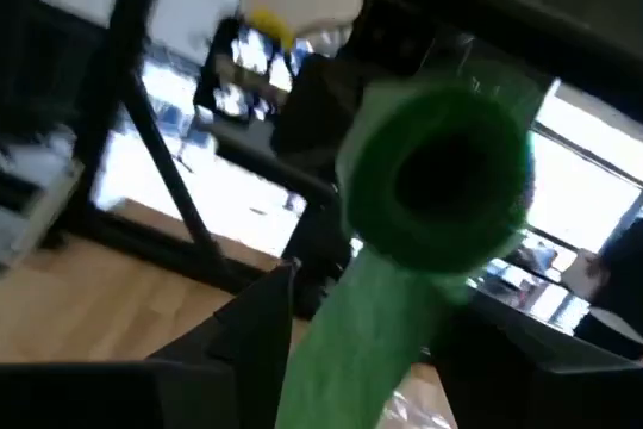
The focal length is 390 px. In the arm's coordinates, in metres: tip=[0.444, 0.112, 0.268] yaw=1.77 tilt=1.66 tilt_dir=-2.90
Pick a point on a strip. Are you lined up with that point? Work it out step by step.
Strip: pixel (351, 322)
Where the gripper would land, going straight down: below the picture
Error right in the picture ≈ -0.001 m
Error up in the picture ≈ -0.016 m, ignoring height (the point only appears above the landing spot because of the viewpoint)
Picture right, in the arm's axes = (cos(yaw), sin(yaw)) = (cos(1.77), sin(1.77)) = (-0.198, 0.980)
Picture up, in the arm's axes = (-sin(yaw), cos(yaw)) = (-0.980, -0.198)
Move = error right × picture right + error up × picture up = -0.001 × (-0.198, 0.980) + (-0.016) × (-0.980, -0.198) = (0.016, 0.002) m
New position = tip + move = (0.444, 0.112) + (0.016, 0.002) = (0.460, 0.114) m
Distance to move = √(0.016² + 0.002²) = 0.016 m
Lined up (within 0.02 m)? 0.016 < 0.02, so yes
